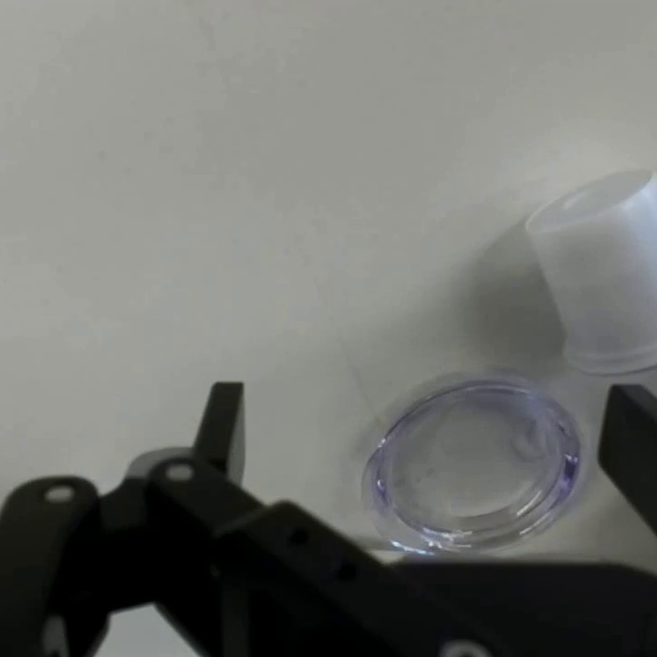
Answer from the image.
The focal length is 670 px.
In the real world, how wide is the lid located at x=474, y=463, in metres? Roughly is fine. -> Best guess: 0.09 metres.
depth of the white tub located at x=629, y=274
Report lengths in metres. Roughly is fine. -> That's 0.18 metres.
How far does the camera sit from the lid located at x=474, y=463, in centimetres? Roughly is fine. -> 26 centimetres from the camera.
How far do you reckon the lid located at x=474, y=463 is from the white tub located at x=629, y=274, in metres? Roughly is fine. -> Estimated: 0.10 metres.
